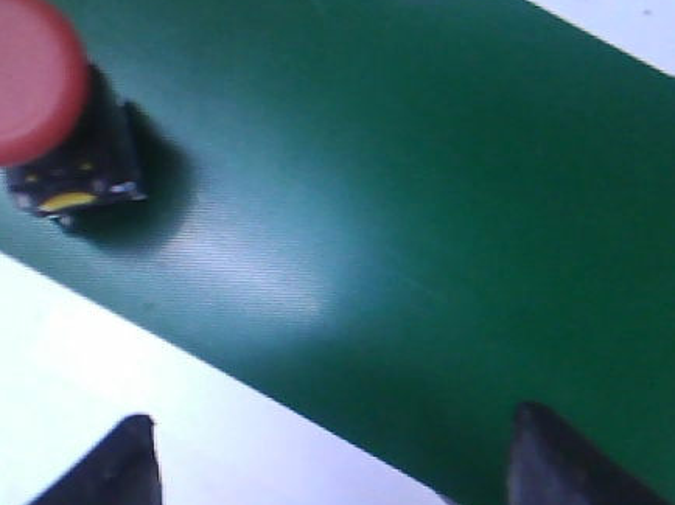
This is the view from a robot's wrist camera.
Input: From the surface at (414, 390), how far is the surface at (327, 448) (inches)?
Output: 3.1 inches
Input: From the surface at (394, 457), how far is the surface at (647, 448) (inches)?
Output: 3.0 inches
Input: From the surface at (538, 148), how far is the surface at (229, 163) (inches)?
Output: 3.7 inches
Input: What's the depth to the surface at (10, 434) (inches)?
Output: 11.2 inches
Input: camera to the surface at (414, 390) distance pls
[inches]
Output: 8.9 inches
